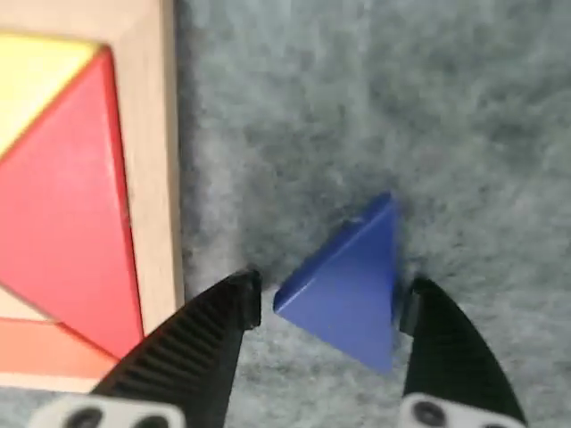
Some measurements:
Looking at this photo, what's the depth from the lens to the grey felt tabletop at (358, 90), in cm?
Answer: 8.8
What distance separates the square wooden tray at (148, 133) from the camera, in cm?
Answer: 8.6
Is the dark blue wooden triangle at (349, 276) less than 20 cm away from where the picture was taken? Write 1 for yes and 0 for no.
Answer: 1
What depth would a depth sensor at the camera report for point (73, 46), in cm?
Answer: 7.7
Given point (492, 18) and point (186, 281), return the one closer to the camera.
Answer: point (492, 18)
